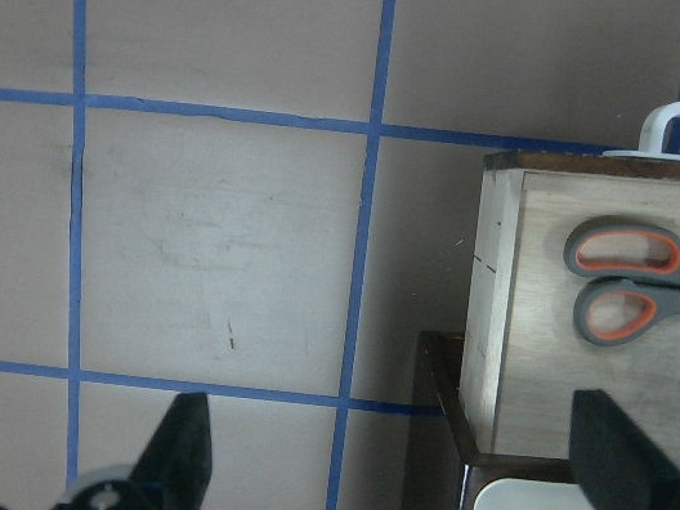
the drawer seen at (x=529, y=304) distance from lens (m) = 0.38
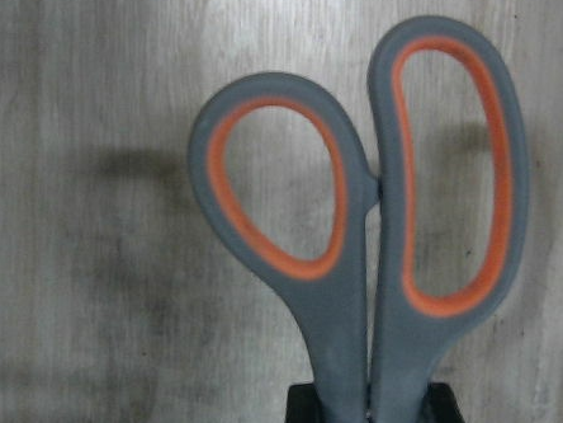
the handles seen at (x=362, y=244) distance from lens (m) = 0.14
